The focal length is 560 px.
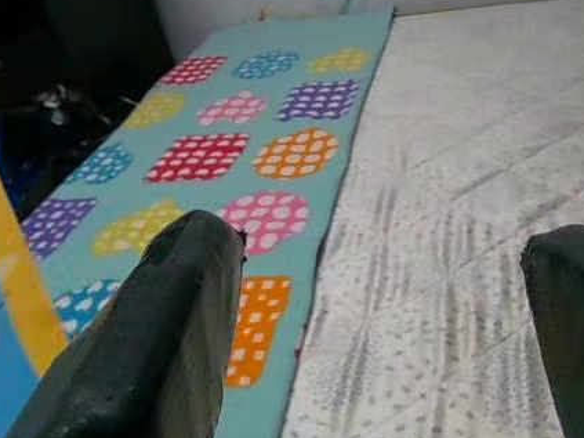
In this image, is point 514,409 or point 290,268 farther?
point 290,268

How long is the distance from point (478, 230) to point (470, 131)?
223 millimetres

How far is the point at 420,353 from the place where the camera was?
0.480 m

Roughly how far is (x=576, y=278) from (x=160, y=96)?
106.8cm

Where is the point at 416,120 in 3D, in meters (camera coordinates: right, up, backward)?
(0.184, 0.144, -0.823)

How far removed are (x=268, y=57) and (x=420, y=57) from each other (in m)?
0.306

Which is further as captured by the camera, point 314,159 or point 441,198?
point 314,159

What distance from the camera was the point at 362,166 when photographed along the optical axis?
2.459ft

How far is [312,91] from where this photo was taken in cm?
96.7

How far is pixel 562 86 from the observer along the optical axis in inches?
32.09

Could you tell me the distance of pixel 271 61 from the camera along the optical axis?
111.7 cm

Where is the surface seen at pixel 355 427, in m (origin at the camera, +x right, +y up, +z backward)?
(0.050, -0.163, -0.438)

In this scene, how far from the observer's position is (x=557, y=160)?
66.5 centimetres

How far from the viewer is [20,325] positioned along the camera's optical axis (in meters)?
0.235

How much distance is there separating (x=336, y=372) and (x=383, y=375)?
41 millimetres

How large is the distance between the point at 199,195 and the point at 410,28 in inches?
25.22

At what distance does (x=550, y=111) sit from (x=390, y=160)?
243 mm

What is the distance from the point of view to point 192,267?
3.08 inches

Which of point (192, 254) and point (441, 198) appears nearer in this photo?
point (192, 254)

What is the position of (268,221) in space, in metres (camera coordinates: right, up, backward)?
(-0.027, -0.004, -0.686)

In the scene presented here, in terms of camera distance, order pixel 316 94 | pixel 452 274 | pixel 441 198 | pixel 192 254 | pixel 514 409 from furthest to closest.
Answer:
pixel 316 94 → pixel 441 198 → pixel 452 274 → pixel 514 409 → pixel 192 254

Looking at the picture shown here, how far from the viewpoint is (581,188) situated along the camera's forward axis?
0.609 metres

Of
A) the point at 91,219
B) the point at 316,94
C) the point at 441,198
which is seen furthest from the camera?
the point at 316,94
